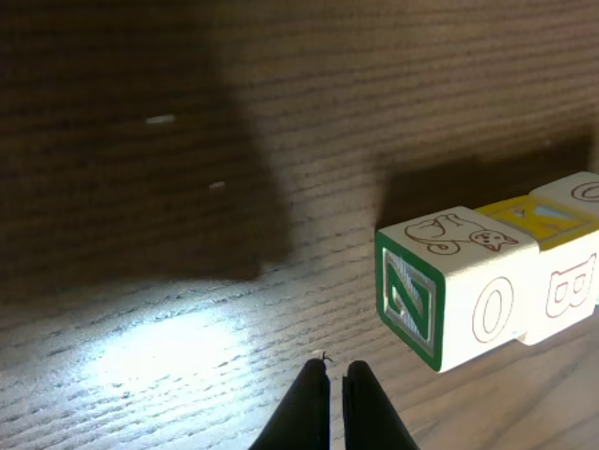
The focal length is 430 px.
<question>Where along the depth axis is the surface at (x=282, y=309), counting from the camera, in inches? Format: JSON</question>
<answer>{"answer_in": 4.6}</answer>
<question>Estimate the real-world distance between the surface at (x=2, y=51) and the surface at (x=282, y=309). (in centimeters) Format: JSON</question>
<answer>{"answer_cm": 7.9}</answer>
